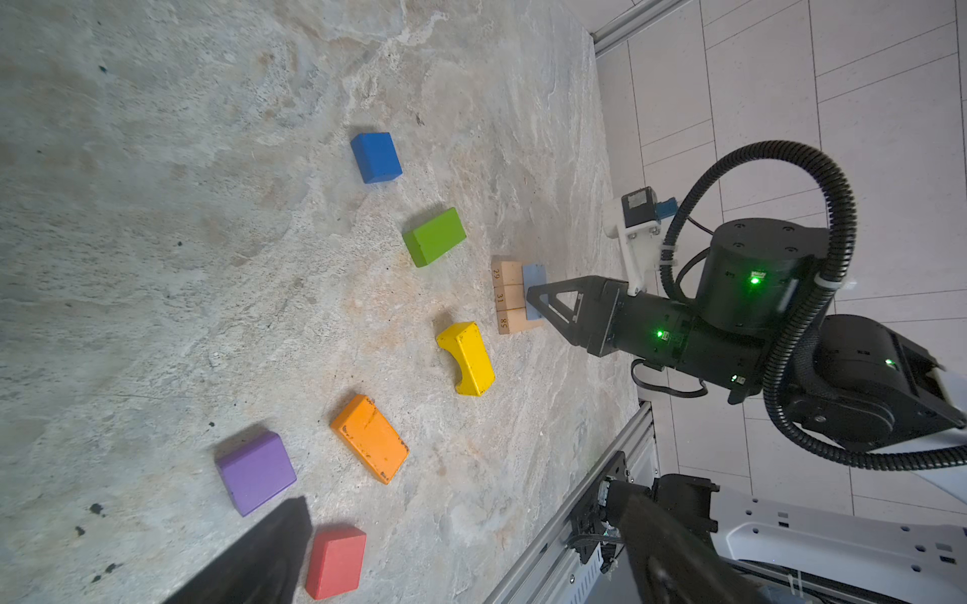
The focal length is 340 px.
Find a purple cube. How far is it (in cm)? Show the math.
Position in the image: (257, 470)
Endpoints: (243, 446), (272, 497)
Apparent size = √((272 - 243)² + (497 - 446)²) = 59 px
Actual size ≈ 3.1 cm
Depth = focal length · actual size / apparent size = 340 · 3.1 / 59 = 17.9 cm
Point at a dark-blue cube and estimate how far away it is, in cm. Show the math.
Position in the image: (374, 149)
Endpoints: (357, 163), (395, 150)
Apparent size = √((395 - 357)² + (163 - 150)²) = 40 px
Actual size ≈ 3.1 cm
Depth = focal length · actual size / apparent size = 340 · 3.1 / 40 = 26.4 cm
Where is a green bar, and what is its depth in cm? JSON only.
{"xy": [431, 240], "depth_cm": 29.1}
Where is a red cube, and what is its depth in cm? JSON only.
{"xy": [340, 544], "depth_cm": 21.7}
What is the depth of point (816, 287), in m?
0.216
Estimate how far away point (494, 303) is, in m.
0.374
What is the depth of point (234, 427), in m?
0.190
